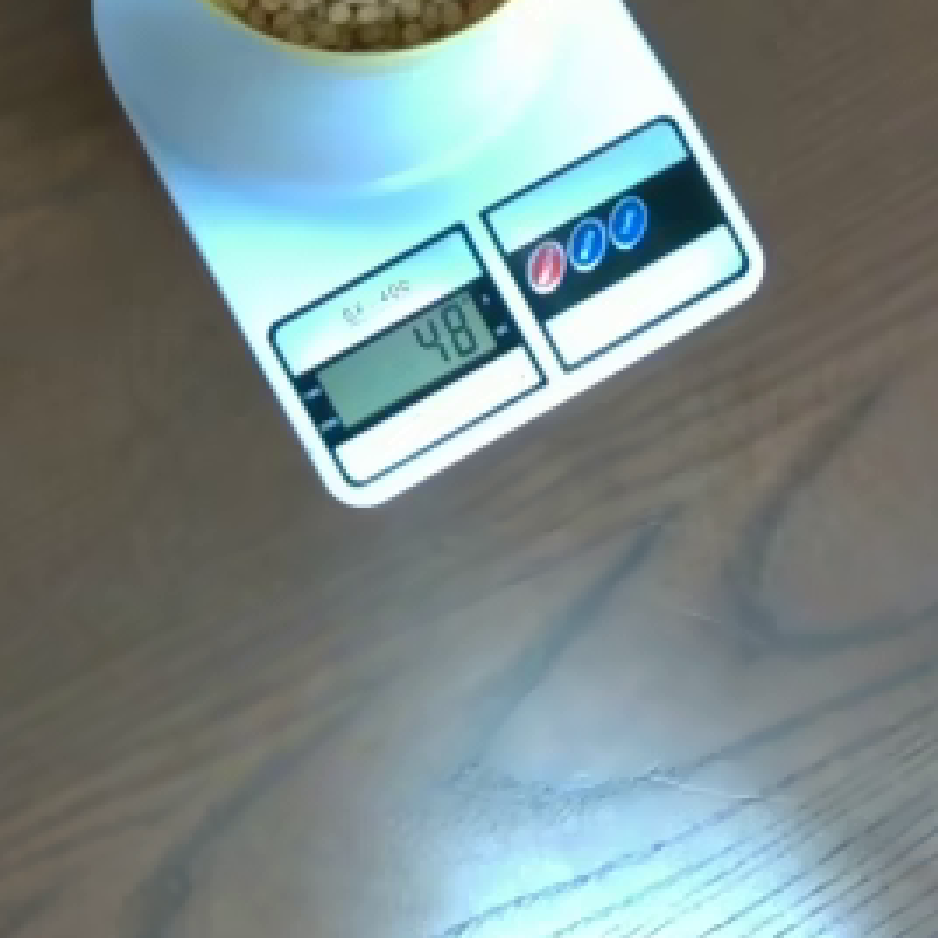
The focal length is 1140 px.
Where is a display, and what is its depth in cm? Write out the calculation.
Location: (390, 369)
Edge pixels: (333, 401), (484, 318)
Size in the image = sqrt((484 - 333)^2 + (401 - 318)^2) = 172 px
Actual size: about 5.1 cm
Depth = focal length * actual size / size in the image = 1140 * 5.1 / 172 = 33.8 cm
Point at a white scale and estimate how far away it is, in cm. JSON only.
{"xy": [446, 295], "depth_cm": 34.2}
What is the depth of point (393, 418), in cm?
33.9
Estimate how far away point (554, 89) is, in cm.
34.9
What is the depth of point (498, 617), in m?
0.347
